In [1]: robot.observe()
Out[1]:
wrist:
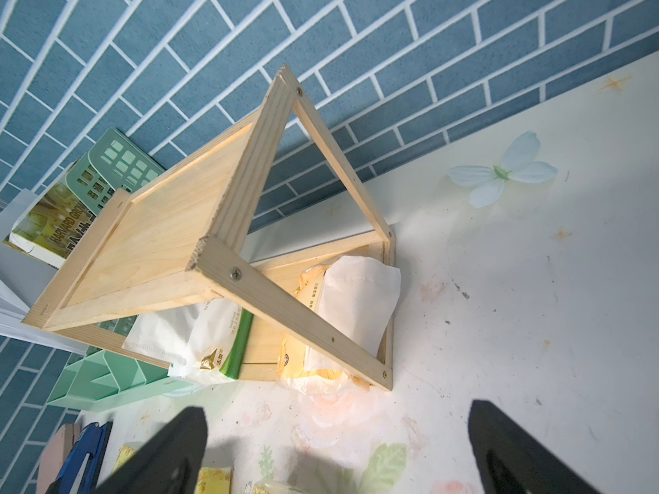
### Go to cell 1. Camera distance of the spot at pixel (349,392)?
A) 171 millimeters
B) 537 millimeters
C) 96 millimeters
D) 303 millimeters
D

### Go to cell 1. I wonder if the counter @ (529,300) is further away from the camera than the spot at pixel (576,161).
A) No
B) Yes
A

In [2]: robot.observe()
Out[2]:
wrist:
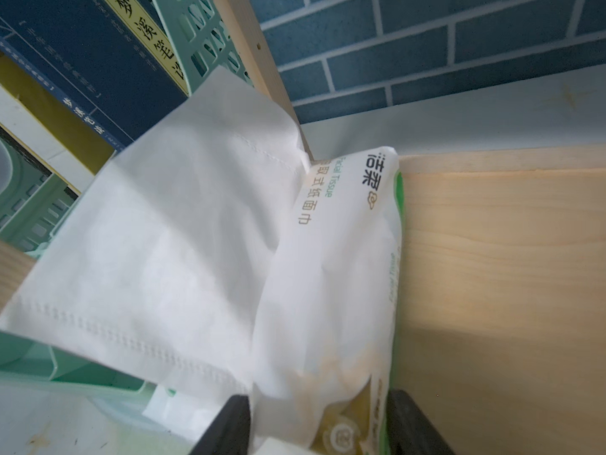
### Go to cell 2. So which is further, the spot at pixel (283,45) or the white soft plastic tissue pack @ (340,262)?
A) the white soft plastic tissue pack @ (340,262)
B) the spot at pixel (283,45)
B

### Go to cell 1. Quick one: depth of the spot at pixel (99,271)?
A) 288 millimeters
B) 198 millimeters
A

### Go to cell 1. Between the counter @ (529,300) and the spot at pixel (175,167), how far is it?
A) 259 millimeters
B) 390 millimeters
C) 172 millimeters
B

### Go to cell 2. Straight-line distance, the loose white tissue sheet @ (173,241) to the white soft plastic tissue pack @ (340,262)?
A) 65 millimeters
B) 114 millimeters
A

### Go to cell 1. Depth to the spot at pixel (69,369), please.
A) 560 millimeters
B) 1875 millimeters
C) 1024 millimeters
A

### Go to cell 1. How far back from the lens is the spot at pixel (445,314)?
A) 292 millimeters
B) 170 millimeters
A

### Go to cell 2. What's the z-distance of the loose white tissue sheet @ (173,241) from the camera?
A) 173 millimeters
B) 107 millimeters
B

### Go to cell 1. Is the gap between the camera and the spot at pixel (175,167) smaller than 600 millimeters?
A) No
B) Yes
B

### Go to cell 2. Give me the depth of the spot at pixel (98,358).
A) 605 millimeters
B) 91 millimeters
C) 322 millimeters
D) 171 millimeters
B

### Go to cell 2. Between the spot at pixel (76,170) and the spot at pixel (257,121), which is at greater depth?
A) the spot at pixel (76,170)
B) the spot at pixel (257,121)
A

